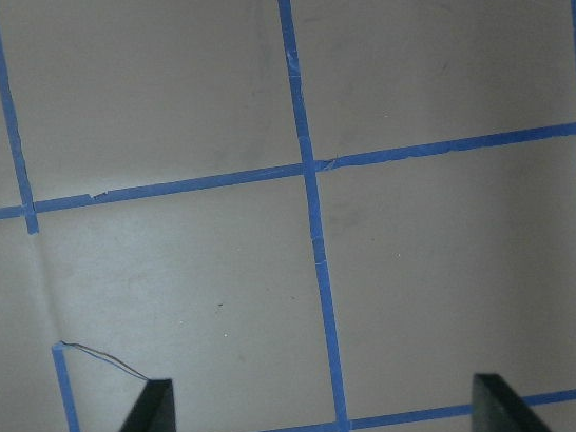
**The spot at pixel 43,227 — depth?**
roughly 42.8 cm

**What's the z-distance of the spot at pixel 68,318 from the camera?**
roughly 44.0 cm

**Say the depth of the spot at pixel 246,2.**
roughly 40.1 cm

**What is the true 3D distance from the spot at pixel 246,2 to the spot at pixel 293,1?**
roughly 3.9 cm

**Depth estimate for the spot at pixel 293,1, please.**
roughly 40.1 cm

**How far into the scene is the spot at pixel 477,248, counting from the camera?**
roughly 43.2 cm

